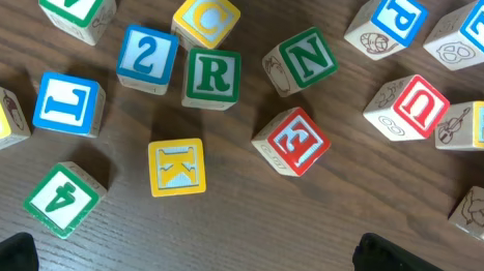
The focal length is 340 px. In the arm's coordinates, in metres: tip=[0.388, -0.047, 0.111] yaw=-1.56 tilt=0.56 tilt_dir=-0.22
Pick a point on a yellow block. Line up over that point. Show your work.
Yellow block: pixel (177, 179)
Where the gripper would land: (164, 204)
Error right in the picture: about 0.005 m
Error up in the picture: about 0.018 m
Picture right, in the arm's axes = (cos(yaw), sin(yaw)) = (cos(-1.56), sin(-1.56)) = (0.011, -1.000)
Picture up, in the arm's axes = (-sin(yaw), cos(yaw)) = (1.000, 0.011)
Move = error right * picture right + error up * picture up = 0.005 * (0.011, -1.000) + 0.018 * (1.000, 0.011) = (0.018, -0.005) m
Target = tip + move = (0.388, -0.047) + (0.018, -0.005) = (0.406, -0.052) m
Distance to move = sqrt(0.018^2 + (-0.005)^2) = 0.019 m
Lined up to begin with (within 0.02 m)? 0.019 < 0.02, so yes
